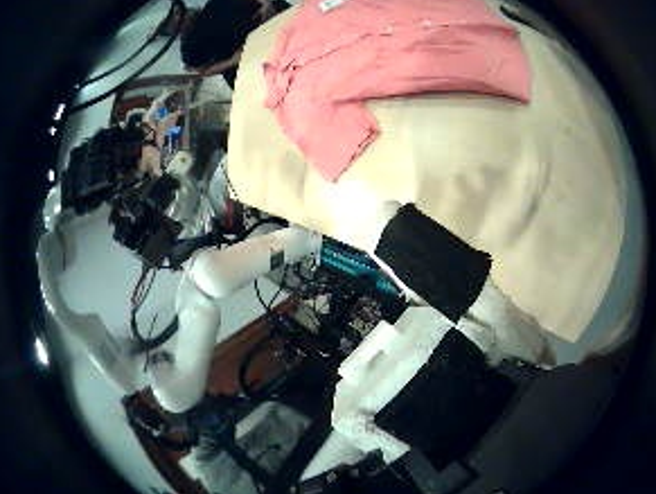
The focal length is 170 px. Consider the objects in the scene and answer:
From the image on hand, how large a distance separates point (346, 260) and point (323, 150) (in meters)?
0.287

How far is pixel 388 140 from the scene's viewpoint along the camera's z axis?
26.2 centimetres

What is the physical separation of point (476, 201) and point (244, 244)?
46.4 centimetres

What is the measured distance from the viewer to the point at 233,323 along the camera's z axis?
1.471 metres

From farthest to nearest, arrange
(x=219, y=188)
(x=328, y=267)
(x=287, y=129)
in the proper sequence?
(x=219, y=188) > (x=328, y=267) > (x=287, y=129)

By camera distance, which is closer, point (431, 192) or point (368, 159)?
point (431, 192)

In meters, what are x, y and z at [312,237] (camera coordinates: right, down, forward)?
(-0.046, -0.026, 0.489)

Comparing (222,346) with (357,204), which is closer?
(357,204)

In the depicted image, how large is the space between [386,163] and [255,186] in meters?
0.440

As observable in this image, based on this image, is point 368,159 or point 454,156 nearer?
point 454,156

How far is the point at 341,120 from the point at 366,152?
0.295ft

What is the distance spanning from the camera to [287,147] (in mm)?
402

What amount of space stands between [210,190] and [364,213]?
1364 mm

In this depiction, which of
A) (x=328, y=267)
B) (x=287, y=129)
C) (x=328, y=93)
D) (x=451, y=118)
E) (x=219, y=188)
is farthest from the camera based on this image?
(x=219, y=188)

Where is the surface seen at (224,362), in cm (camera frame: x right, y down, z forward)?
(-92.0, 100.5, 116.6)

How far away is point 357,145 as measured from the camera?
298 mm

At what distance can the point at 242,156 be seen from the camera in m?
0.540

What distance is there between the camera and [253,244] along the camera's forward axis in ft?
1.235

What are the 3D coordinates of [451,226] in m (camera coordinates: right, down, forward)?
(0.211, -0.035, 0.246)

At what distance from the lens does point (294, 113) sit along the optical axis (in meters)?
0.353

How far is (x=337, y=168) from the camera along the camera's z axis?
1.118 feet

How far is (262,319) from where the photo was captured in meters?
1.629

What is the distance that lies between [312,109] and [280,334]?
0.466 m
